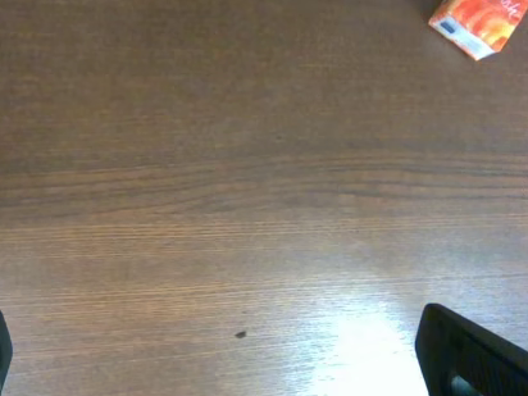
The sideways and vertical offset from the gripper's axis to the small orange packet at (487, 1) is 20.1 centimeters right and 5.8 centimeters up.
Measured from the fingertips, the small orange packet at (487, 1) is 33.7 centimeters away.
